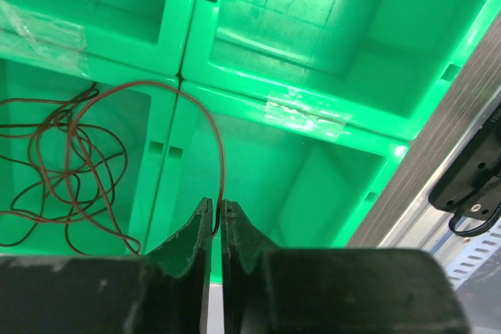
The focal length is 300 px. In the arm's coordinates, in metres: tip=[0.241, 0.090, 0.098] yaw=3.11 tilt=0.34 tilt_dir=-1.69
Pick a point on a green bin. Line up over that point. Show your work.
Green bin: at (356, 59)
Where the gripper would land: (218, 131)
Offset right in the image ≈ 0.092 m
Offset up in the image ≈ 0.052 m
Image right, in the arm's axes = (cos(yaw), sin(yaw)) = (cos(3.11), sin(3.11)) = (-1.000, 0.032)
Image up, in the arm's axes = (-sin(yaw), cos(yaw)) = (-0.032, -1.000)
Move = offset right × image right + offset up × image up = 0.092 × (-1.000, 0.032) + 0.052 × (-0.032, -1.000) = (-0.094, -0.049) m
New position = tip + move = (0.241, 0.090) + (-0.094, -0.049) = (0.147, 0.041) m
Distance to move = √((-0.094)² + (-0.049)²) = 0.106 m
Lined up before the move (within 0.02 m)? 0.106 ≥ 0.02, so no
